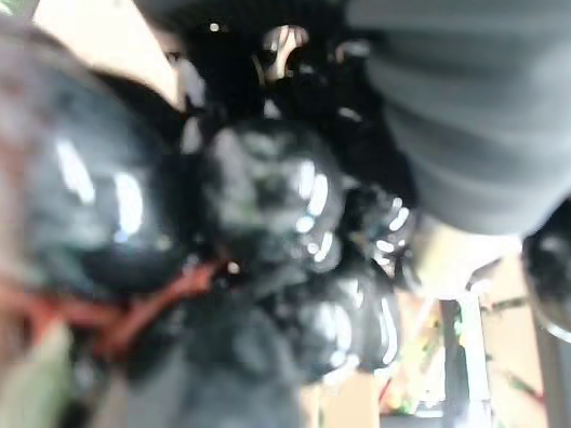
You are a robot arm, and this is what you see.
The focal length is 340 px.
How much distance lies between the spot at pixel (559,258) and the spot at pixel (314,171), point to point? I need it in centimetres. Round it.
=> Approx. 8 centimetres.
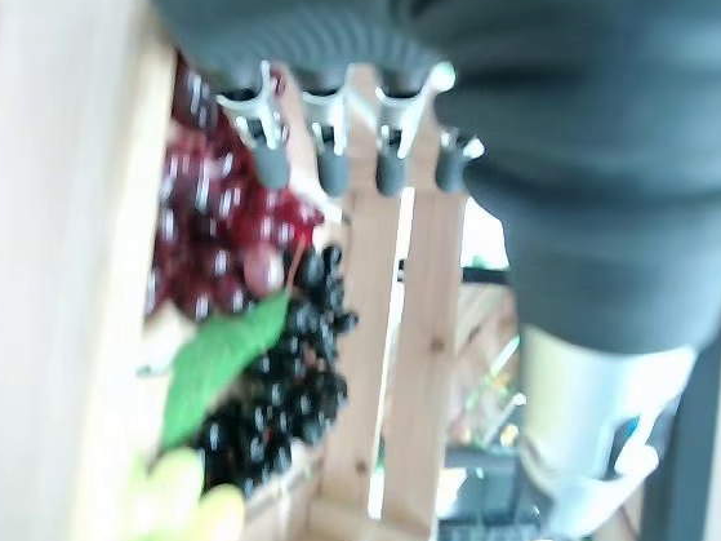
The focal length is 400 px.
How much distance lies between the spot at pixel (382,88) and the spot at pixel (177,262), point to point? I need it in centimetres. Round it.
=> Approx. 11 centimetres.
